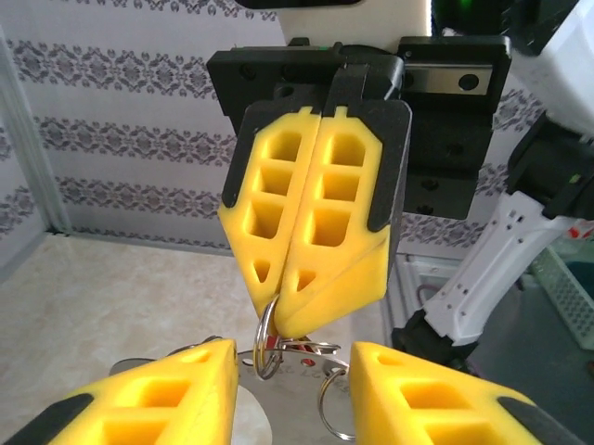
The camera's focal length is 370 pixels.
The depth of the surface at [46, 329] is 59 centimeters.
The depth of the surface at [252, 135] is 12 centimeters.
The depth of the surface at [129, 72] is 64 centimeters.
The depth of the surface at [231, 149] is 71 centimeters.
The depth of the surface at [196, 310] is 65 centimeters.
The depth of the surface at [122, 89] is 66 centimeters.
